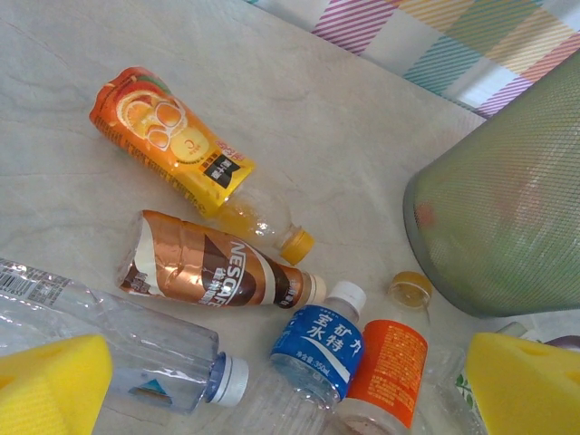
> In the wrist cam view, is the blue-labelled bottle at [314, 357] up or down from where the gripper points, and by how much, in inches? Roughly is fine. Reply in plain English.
In the gripper frame, the blue-labelled bottle at [314, 357]'s up/down displacement from the approach line is 5 in down.
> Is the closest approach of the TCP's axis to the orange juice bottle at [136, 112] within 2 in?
no
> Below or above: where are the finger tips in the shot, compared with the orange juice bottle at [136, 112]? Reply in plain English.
In the shot, the finger tips are below the orange juice bottle at [136, 112].
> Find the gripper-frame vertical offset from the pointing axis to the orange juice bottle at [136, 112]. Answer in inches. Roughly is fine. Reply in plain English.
For the arm to point straight at the orange juice bottle at [136, 112], its up/down shift in the end effector's frame is 1 in up.
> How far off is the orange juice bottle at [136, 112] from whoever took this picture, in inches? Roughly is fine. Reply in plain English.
The orange juice bottle at [136, 112] is at a depth of 10 in.
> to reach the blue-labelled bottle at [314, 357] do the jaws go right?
yes
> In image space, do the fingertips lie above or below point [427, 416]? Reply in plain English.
The fingertips appear above point [427, 416] in the image.
